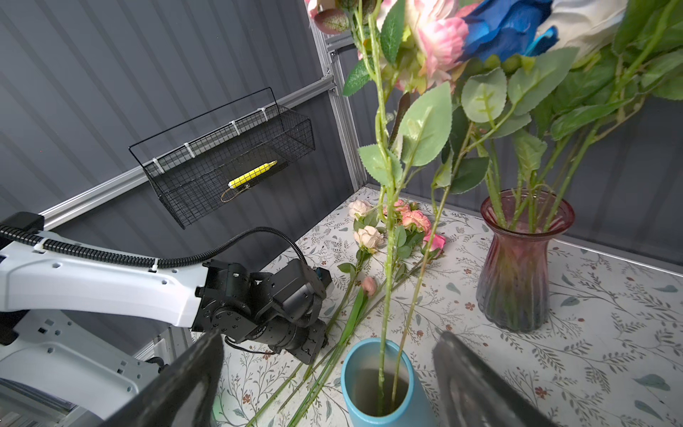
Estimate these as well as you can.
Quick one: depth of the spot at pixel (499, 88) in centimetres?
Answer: 17.4 cm.
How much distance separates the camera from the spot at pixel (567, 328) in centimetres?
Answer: Roughly 39.3 cm.
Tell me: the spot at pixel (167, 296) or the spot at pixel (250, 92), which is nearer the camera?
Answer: The spot at pixel (167, 296) is nearer the lens.
